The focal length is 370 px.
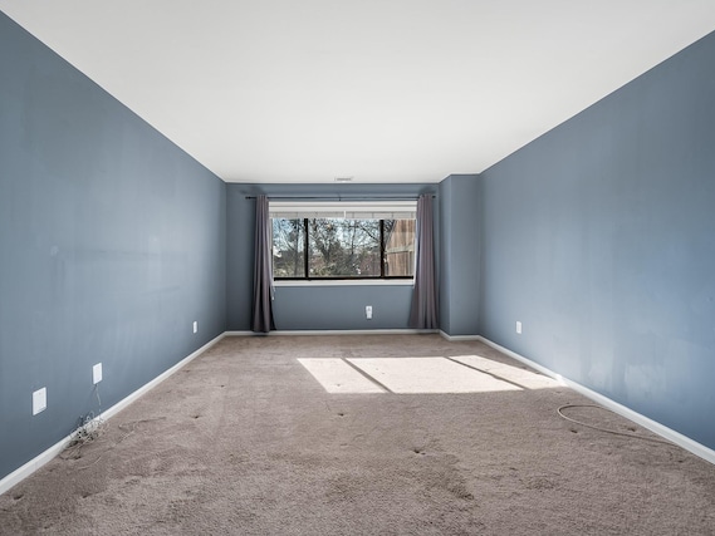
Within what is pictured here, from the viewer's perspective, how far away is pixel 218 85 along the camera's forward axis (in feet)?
8.27

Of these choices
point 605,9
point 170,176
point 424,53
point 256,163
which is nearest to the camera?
point 605,9

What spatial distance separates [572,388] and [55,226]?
389 cm

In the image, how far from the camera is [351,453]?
2094mm

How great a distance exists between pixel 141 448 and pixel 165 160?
2533 mm

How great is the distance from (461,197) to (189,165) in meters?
3.43

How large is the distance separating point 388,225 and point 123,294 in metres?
3.83

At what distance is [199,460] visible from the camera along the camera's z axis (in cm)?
202

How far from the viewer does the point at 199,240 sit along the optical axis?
436 centimetres

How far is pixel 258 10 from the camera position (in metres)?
1.79

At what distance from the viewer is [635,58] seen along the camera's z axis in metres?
2.27

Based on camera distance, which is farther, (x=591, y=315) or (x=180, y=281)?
(x=180, y=281)

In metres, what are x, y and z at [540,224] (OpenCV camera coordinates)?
(1.79, -0.43, 3.67)

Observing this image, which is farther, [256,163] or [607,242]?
[256,163]

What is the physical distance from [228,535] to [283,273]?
14.2 feet

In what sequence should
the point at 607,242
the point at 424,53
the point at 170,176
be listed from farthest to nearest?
the point at 170,176
the point at 607,242
the point at 424,53

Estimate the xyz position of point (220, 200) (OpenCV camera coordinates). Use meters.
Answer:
(-1.90, -0.94, 5.12)

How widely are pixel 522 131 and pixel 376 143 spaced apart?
1.37 meters

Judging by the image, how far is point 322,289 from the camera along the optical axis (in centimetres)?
551

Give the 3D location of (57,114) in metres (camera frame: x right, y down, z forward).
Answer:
(-1.74, -0.89, 2.12)

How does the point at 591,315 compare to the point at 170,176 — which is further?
the point at 170,176

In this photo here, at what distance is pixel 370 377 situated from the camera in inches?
138

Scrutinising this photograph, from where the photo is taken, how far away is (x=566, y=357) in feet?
10.8
